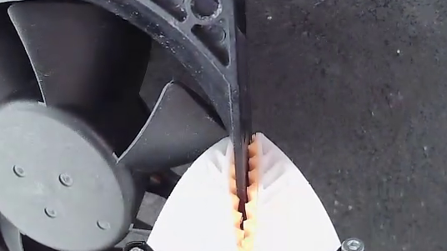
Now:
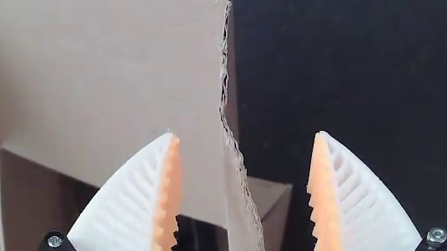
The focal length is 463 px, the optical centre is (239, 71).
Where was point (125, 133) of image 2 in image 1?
out of view
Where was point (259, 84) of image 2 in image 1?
out of view
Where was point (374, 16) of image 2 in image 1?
out of view
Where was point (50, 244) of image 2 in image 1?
on the gripper
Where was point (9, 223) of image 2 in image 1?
out of view
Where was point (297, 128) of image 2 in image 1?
out of view
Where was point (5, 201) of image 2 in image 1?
out of view
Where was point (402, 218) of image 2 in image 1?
on the gripper
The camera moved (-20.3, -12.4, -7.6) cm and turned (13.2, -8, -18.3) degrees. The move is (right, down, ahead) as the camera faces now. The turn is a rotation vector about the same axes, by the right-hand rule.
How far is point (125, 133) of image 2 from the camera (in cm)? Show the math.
In image 1: out of view, so can't triangulate
Estimated depth ≈ 19.2 cm
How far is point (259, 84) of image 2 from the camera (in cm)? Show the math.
In image 1: out of view, so can't triangulate
Estimated depth ≈ 29.2 cm
